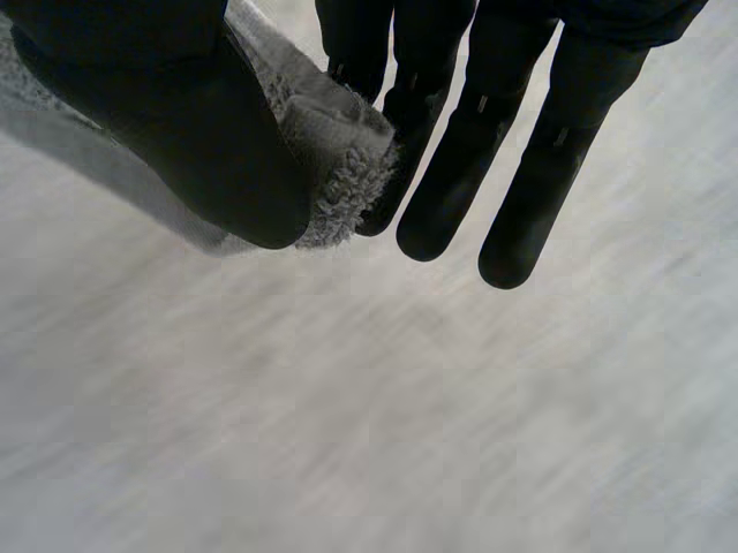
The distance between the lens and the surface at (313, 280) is fifty-three centimetres.
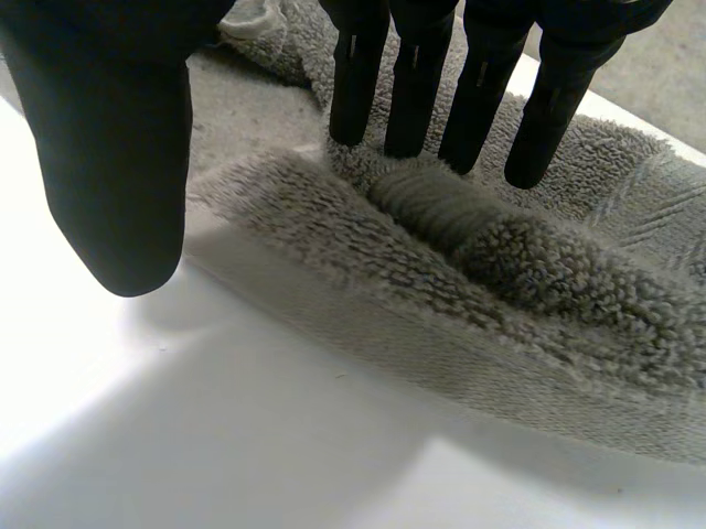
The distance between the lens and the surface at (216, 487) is nineteen centimetres.
